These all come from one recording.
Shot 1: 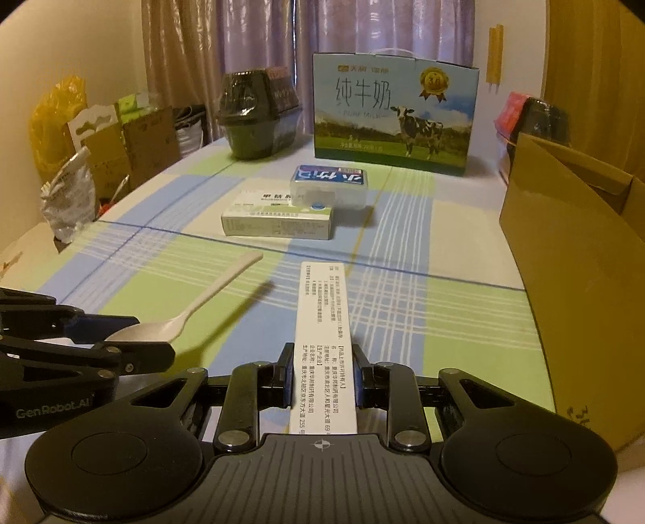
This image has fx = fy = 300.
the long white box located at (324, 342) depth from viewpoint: 12 cm
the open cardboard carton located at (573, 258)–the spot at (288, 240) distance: 27 cm
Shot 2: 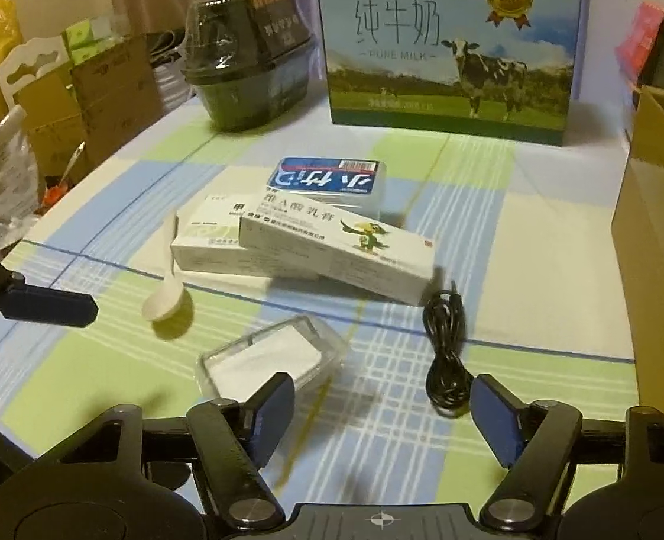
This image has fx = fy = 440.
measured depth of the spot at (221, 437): 8 cm
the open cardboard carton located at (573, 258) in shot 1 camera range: 17 cm
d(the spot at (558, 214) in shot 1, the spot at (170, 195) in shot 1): 51 cm
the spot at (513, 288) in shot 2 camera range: 29 cm
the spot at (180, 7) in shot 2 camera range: 145 cm
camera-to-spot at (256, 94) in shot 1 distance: 44 cm
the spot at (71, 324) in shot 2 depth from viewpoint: 20 cm
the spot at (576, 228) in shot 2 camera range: 32 cm
